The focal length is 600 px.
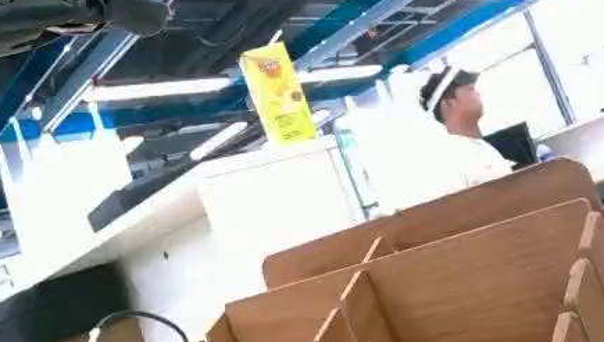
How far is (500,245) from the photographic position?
241 mm

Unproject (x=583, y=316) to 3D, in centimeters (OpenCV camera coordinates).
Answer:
(8.2, 4.2, 17.9)

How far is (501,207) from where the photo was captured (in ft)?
0.853

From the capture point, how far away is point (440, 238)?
11.03 inches

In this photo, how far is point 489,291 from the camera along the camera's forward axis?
0.811 ft

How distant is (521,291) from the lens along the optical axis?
241mm

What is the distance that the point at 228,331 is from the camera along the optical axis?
0.336 metres

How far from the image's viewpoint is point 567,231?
0.745 ft

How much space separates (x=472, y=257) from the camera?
9.76 inches

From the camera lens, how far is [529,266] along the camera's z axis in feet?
0.779
